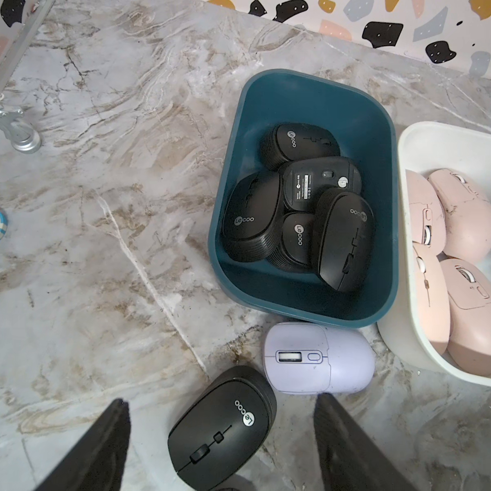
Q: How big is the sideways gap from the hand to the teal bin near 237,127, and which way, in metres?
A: 0.020 meters to the right
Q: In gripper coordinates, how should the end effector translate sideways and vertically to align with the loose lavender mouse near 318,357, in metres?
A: 0.086 meters to the right and 0.090 meters down
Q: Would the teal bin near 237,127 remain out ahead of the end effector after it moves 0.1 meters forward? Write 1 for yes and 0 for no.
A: 1
